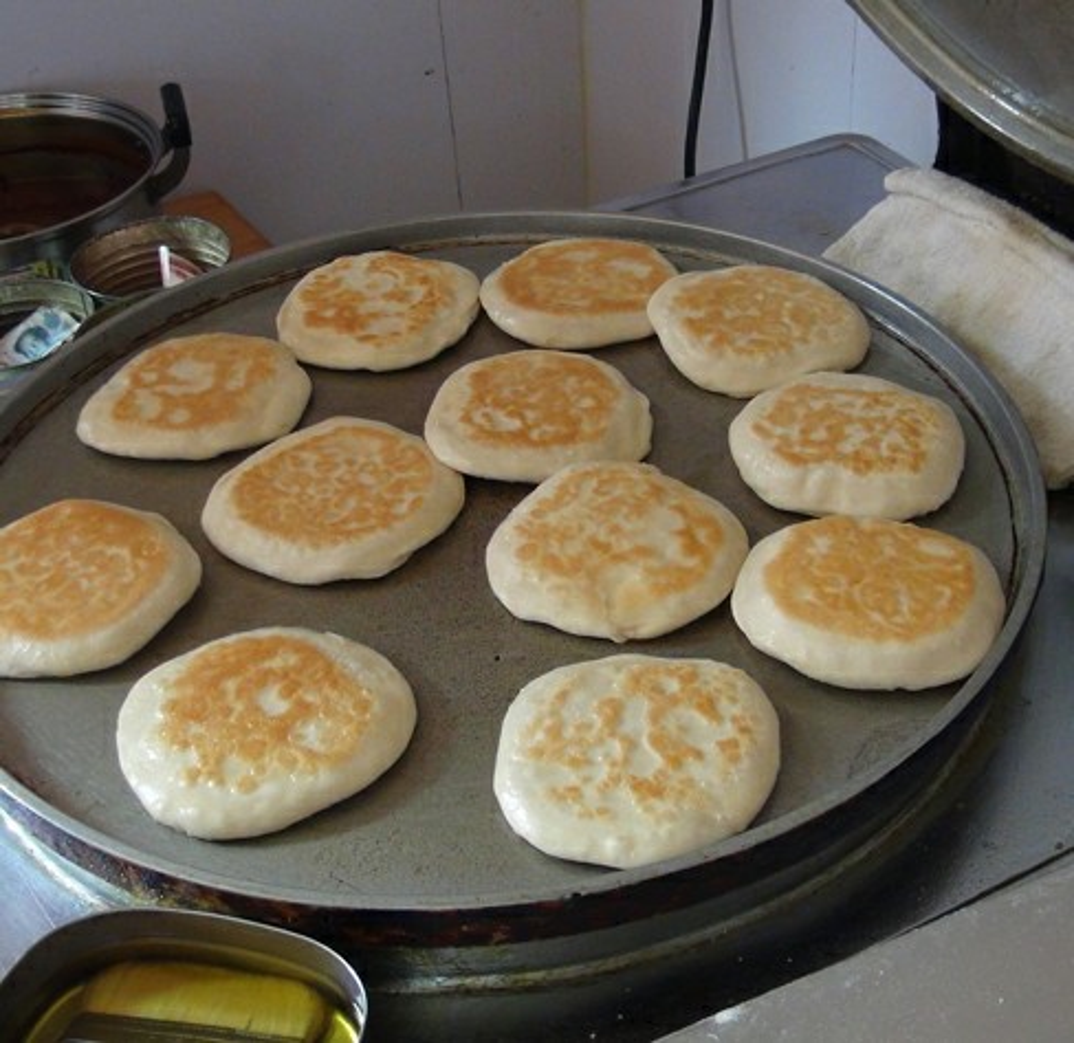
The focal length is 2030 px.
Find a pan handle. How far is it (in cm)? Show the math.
Pixel: (172, 141)
Edge pixels: (163, 196), (177, 84)
Apparent size = √((177 - 163)² + (196 - 84)²) = 113 px
Real size ≈ 6.8 cm
Distance = focal length · real size / apparent size = 2030 · 6.8 / 113 = 122.2 cm
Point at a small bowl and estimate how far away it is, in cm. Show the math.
Pixel: (148, 256)
Edge pixels: (71, 273), (227, 238)
Apparent size = √((227 - 71)² + (273 - 238)²) = 160 px
Real size ≈ 8.9 cm
Distance = focal length · real size / apparent size = 2030 · 8.9 / 160 = 112.9 cm
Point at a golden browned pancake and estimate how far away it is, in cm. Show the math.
Pixel: (260, 731)
Edge pixels: (119, 764), (412, 694)
Apparent size = √((412 - 119)² + (764 - 694)²) = 301 px
Real size ≈ 12.2 cm
Distance = focal length · real size / apparent size = 2030 · 12.2 / 301 = 82.3 cm
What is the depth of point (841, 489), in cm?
91.3
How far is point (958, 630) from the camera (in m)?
0.840
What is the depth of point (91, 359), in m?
1.013
